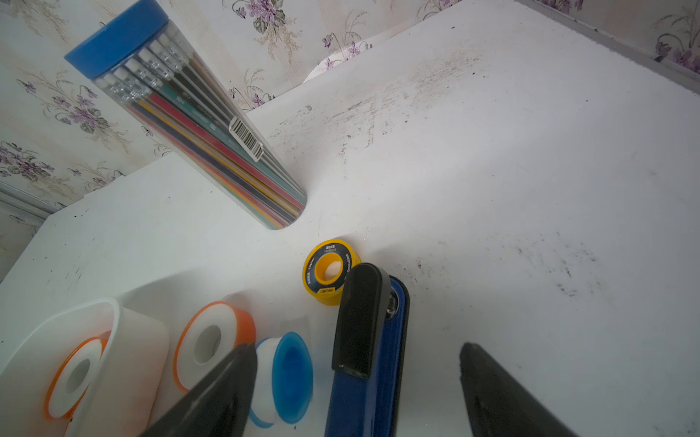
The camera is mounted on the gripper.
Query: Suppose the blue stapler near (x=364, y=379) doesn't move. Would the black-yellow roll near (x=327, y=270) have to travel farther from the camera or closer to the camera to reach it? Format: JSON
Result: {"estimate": "closer"}
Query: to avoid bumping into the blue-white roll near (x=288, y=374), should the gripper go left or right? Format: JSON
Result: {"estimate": "right"}
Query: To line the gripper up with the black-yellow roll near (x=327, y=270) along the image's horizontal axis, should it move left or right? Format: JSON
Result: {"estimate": "left"}
